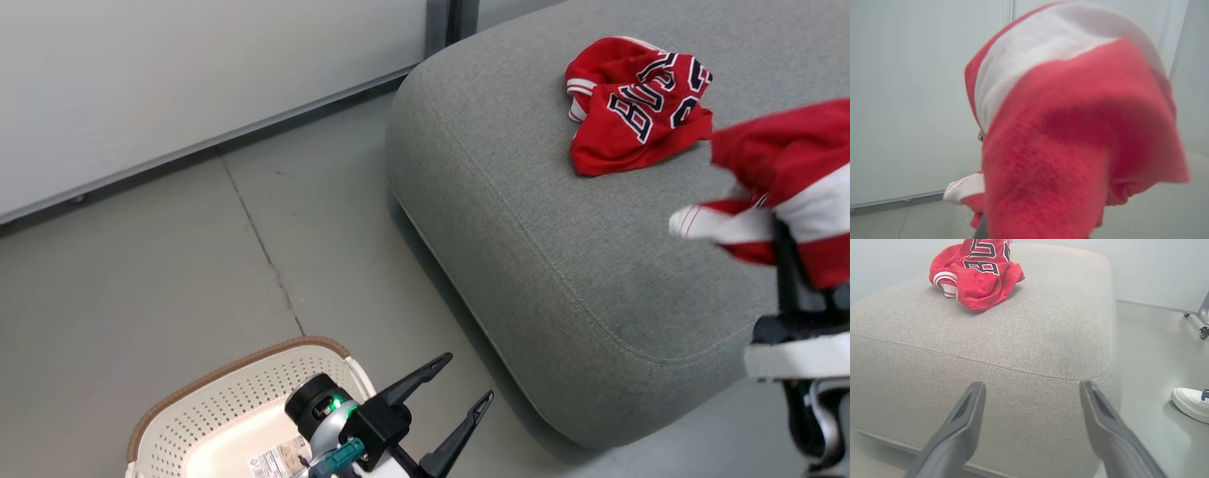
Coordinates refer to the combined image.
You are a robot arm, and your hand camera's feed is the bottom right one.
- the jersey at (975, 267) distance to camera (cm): 38.6
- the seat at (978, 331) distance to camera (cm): 34.6
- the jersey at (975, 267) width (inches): 5.4
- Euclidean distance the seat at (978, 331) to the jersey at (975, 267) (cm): 11.8
